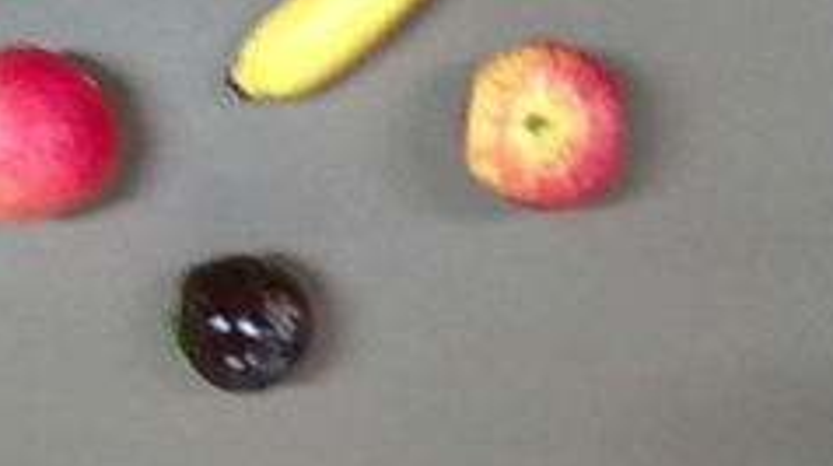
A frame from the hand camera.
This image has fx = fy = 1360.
Input: Viewing this photo on a small screen that starts at the top and scrolls down, which of the banana or the dark fruit located at (x=246, y=313) comes into view first?
Output: The banana
Input: Measuring distance in pixels from the image's bottom edge, which of the dark fruit located at (x=246, y=313) or the apple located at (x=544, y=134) is farther?
Output: The apple
Input: If the photo were cut vertically halfway between the apple and the banana, would the banana be on the right or left piece?
Output: Left
Input: Rejecting the object shown higher in the frame, which of the apple or the banana would be chosen?
Output: The apple
Input: If the wrist camera rolled 180 degrees about its lens axis, on which side of the apple would the dark fruit located at (x=246, y=313) appear, left or right?
Output: Right
